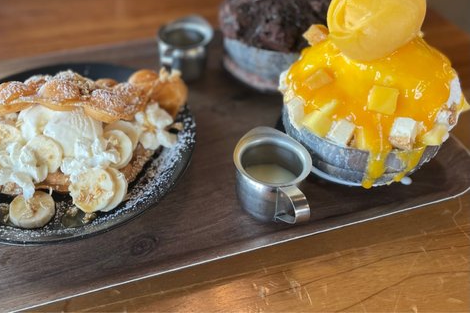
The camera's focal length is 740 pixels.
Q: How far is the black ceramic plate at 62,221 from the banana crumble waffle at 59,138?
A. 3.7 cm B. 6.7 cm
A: B. 6.7 cm
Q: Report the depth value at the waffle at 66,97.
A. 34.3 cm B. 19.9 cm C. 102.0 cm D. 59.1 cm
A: D. 59.1 cm
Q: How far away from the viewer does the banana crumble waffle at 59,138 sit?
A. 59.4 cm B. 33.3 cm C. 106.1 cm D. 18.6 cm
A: A. 59.4 cm
